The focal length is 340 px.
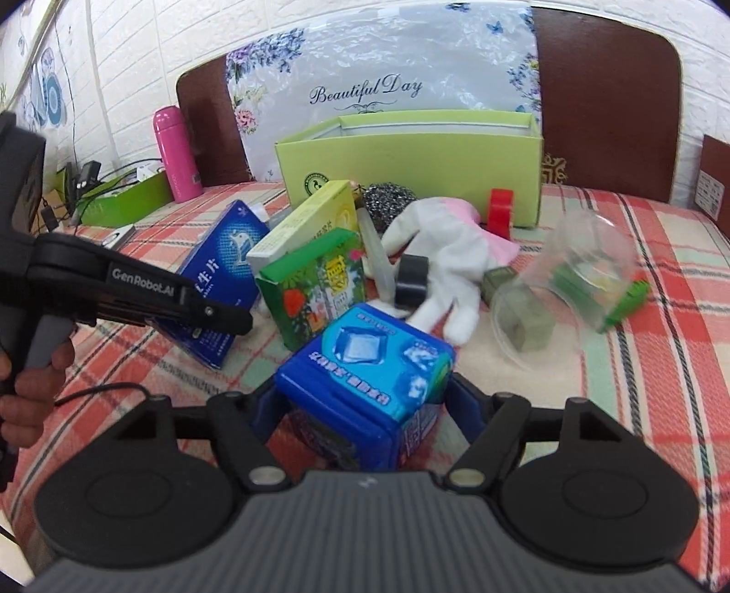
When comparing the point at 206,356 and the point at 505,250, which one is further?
the point at 505,250

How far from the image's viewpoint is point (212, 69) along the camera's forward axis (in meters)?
0.48

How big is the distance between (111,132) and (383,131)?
2.719ft

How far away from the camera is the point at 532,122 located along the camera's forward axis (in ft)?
1.06

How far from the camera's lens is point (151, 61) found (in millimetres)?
513

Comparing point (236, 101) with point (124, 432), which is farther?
point (236, 101)

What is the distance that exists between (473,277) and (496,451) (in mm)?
173

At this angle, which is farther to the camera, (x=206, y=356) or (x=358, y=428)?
(x=206, y=356)

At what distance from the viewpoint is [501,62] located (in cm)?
32.8

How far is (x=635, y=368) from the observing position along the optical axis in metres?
0.16

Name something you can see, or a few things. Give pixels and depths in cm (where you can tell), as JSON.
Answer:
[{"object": "tipped clear cup", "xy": [571, 282]}, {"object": "blue tin", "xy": [365, 374], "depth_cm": 11.2}, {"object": "open green box", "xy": [410, 168], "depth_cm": 30.6}]

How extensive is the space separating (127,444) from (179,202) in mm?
658

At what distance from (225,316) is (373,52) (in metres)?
0.41

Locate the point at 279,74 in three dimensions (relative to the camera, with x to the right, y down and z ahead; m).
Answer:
(-0.135, -0.348, 0.440)

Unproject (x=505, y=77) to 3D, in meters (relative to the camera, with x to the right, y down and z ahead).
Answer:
(0.177, -0.276, 0.338)

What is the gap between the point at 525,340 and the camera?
0.18 metres

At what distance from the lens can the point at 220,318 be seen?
7.22 inches

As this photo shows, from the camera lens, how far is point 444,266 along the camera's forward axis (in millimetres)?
225
